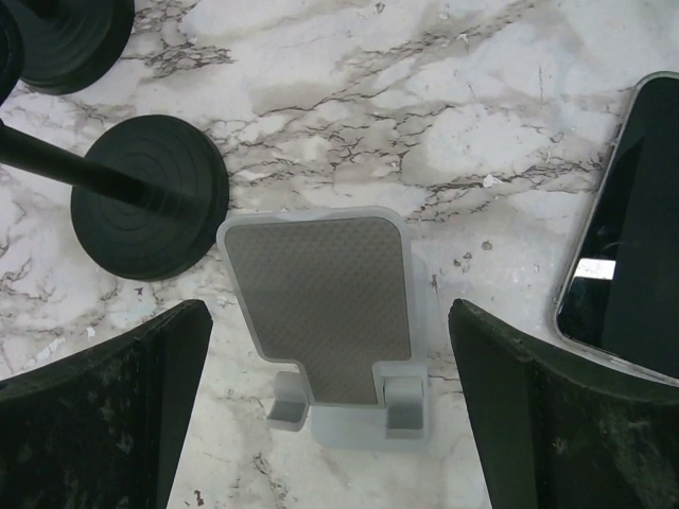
> Suppose the image is a map with north at the bottom. Is the black phone at (x=619, y=299) north of the marble at (x=465, y=116)?
yes
> Which thirds line could the marble at (x=465, y=116) reach without crossing the centre of the frame: left or right?
right
> After mirroring the image left-to-right, would the marble at (x=465, y=116) sit to the left or right of the black phone at (x=619, y=299)?
right
> Which gripper side, left or right, should face the black phone at (x=619, y=299) for a sideways push, as the camera sees it?
right
